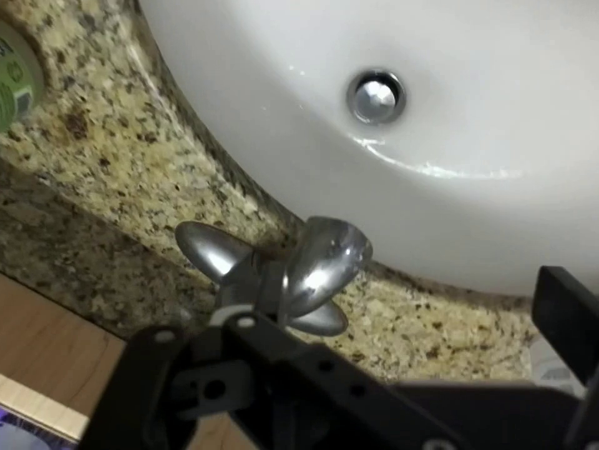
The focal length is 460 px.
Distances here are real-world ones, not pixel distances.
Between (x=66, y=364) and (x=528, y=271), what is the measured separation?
325 mm

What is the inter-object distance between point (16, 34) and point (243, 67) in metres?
0.14

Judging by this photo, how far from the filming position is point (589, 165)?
0.889ft

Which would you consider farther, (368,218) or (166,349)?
(368,218)

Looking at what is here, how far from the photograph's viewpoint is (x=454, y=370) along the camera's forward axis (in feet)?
1.30

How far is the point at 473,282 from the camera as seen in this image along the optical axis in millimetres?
343

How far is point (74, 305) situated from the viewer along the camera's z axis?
332mm

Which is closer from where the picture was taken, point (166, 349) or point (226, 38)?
point (166, 349)

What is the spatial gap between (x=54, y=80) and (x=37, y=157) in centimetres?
7.4

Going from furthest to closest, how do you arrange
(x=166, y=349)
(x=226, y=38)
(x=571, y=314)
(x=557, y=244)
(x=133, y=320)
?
(x=133, y=320)
(x=557, y=244)
(x=226, y=38)
(x=571, y=314)
(x=166, y=349)

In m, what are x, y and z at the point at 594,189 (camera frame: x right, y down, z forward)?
(0.187, -0.022, 0.279)

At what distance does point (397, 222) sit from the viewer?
33.2 centimetres

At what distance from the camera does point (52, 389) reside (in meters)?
0.30

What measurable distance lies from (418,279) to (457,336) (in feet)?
0.20

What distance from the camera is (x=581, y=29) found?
0.23 metres

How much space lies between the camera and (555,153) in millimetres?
273

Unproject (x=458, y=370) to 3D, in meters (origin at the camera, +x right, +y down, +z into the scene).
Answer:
(0.141, 0.128, 0.395)

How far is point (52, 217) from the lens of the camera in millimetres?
362

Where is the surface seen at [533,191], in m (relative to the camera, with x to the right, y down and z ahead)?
(0.154, -0.022, 0.292)

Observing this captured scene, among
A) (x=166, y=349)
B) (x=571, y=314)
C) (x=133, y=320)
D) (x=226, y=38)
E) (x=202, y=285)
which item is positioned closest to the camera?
(x=166, y=349)

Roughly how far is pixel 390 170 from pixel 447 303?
0.12m

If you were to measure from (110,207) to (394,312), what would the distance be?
241 millimetres

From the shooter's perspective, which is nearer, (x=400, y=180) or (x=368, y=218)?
(x=400, y=180)
